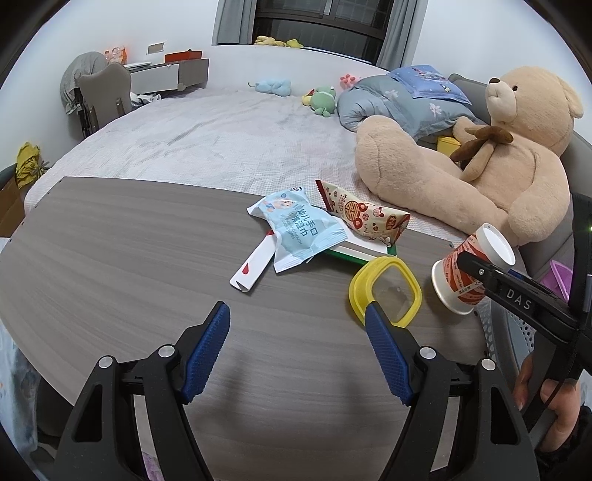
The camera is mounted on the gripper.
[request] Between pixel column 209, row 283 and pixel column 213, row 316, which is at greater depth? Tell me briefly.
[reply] Probably pixel column 209, row 283.
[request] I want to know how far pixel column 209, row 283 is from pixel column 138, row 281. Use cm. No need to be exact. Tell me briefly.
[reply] 7 cm
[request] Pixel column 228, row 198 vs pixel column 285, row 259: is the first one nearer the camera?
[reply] No
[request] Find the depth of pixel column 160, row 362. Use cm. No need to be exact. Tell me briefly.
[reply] 6 cm from the camera.
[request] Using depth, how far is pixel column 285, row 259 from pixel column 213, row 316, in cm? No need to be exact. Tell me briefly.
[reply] ~12 cm
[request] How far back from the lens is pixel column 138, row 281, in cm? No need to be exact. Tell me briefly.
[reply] Close to 18 cm.
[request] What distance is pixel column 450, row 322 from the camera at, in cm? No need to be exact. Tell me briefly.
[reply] The depth is 21 cm.
